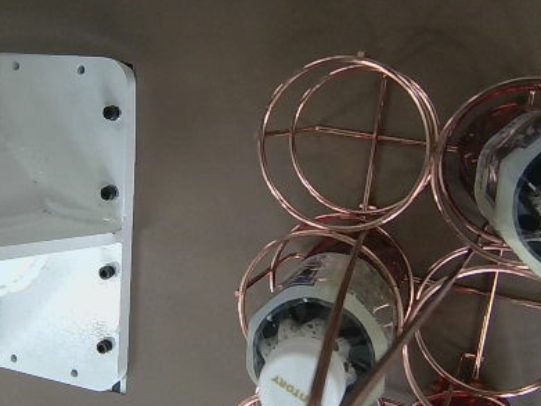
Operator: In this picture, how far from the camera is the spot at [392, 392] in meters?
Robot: 0.441 m
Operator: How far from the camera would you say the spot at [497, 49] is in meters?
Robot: 0.393 m
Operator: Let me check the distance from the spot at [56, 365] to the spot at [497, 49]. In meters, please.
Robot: 0.404 m
